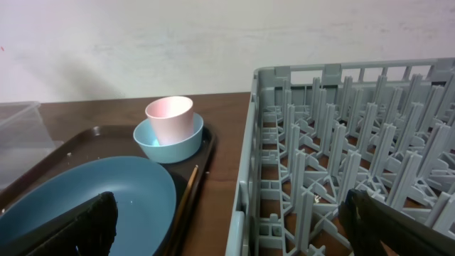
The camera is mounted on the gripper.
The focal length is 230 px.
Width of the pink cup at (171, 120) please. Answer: Approximately 0.067 meters
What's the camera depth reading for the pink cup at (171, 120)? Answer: Approximately 0.341 meters
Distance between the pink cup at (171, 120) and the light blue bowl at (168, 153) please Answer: Approximately 0.056 meters
